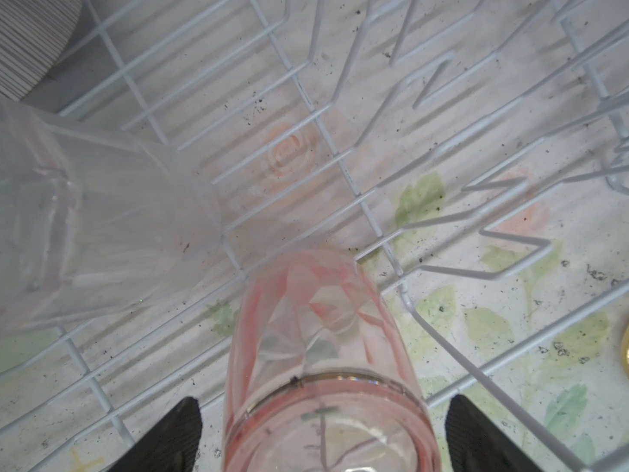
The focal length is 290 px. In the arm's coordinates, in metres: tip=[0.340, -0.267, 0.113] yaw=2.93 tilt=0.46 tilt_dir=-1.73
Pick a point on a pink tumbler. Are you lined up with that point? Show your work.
Pink tumbler: pixel (297, 419)
Where the gripper would land: (323, 417)
Error right in the picture: about -0.006 m
Error up in the picture: about 0.010 m
Picture right, in the arm's axes = (cos(yaw), sin(yaw)) = (cos(2.93), sin(2.93)) = (-0.978, 0.210)
Picture up, in the arm's axes = (-sin(yaw), cos(yaw)) = (-0.210, -0.978)
Move = error right * picture right + error up * picture up = -0.006 * (-0.978, 0.210) + 0.010 * (-0.210, -0.978) = (0.004, -0.011) m
New position = tip + move = (0.340, -0.267) + (0.004, -0.011) = (0.344, -0.278) m
Length of the move = sqrt(0.004^2 + (-0.011)^2) = 0.012 m
Lined up (within 0.02 m)? 0.012 < 0.02, so yes
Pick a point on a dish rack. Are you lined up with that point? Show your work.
Dish rack: pixel (492, 144)
Where the gripper would land: (323, 417)
Error right in the picture: about 0.109 m
Error up in the picture: about 0.113 m
Picture right, in the arm's axes = (cos(yaw), sin(yaw)) = (cos(2.93), sin(2.93)) = (-0.978, 0.210)
Picture up, in the arm's axes = (-sin(yaw), cos(yaw)) = (-0.210, -0.978)
Move = error right * picture right + error up * picture up = 0.109 * (-0.978, 0.210) + 0.113 * (-0.210, -0.978) = (-0.130, -0.088) m
New position = tip + move = (0.340, -0.267) + (-0.130, -0.088) = (0.210, -0.355) m
Length of the move = sqrt((-0.130)^2 + (-0.088)^2) = 0.157 m
Lined up (within 0.02 m)? 0.157 >= 0.02, so no
